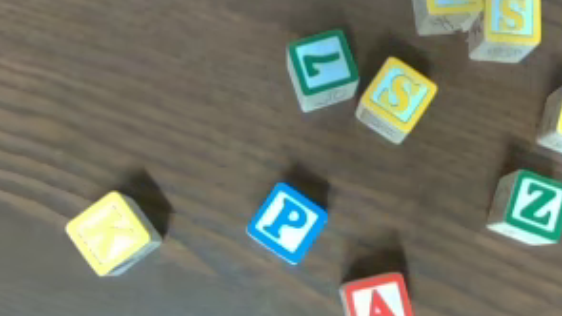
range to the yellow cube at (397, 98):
31 centimeters
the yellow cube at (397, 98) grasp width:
3 centimeters
